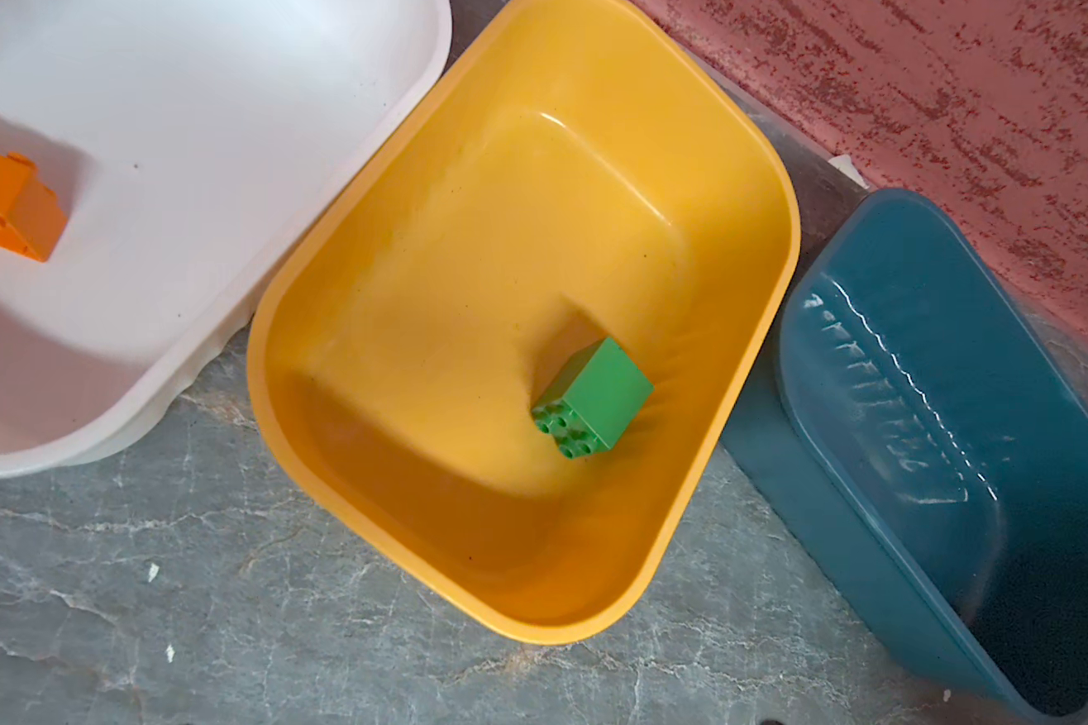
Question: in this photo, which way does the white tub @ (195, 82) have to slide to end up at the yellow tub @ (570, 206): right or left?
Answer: right

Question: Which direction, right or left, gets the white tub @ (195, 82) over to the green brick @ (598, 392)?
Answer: right

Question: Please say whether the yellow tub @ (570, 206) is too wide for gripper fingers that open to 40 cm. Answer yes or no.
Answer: no

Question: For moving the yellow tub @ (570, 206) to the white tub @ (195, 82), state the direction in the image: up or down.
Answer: up

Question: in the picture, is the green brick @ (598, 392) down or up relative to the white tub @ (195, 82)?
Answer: down

